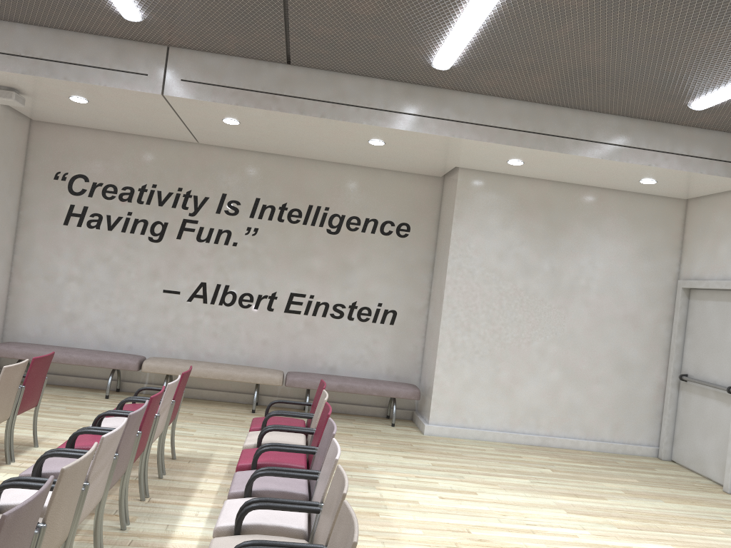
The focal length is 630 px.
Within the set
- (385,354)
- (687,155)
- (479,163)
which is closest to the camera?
(687,155)

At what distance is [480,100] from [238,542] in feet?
17.0

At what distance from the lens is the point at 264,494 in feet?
12.9

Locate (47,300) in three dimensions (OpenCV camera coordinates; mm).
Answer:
(-4304, 345, 8567)

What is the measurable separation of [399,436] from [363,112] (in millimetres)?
3976

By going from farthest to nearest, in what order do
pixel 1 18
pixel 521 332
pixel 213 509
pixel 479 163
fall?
pixel 521 332
pixel 479 163
pixel 1 18
pixel 213 509

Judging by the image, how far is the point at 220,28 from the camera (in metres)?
5.79

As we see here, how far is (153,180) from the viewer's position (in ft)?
28.6

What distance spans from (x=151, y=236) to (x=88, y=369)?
6.54 ft

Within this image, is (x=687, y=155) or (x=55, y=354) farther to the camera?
(x=55, y=354)

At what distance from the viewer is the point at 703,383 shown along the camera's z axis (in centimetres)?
779

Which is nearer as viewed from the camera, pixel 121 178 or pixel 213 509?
pixel 213 509

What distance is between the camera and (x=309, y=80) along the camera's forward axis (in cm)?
656

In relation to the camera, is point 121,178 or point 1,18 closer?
point 1,18

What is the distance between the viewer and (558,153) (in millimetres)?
6846

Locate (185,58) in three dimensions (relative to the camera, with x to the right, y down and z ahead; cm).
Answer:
(-182, -219, 643)

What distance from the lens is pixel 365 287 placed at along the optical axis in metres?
9.01

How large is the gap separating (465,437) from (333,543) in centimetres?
579

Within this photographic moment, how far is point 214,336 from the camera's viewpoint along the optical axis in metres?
8.79

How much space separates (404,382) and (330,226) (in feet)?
8.10

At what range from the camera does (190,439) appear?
6.67 metres

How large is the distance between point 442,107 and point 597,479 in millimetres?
4416

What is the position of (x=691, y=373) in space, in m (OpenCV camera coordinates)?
(4.21, 1.28, 8.17)
